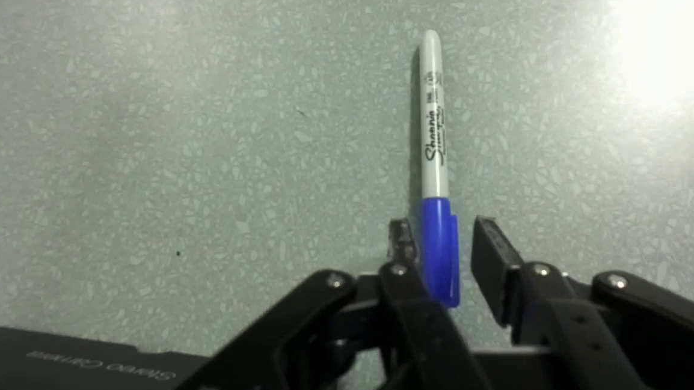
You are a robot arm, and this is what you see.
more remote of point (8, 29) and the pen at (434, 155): point (8, 29)
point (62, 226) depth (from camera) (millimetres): 260
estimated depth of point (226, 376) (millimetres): 87
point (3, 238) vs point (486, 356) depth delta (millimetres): 174
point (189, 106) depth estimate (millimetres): 253
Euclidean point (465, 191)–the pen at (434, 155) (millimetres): 26
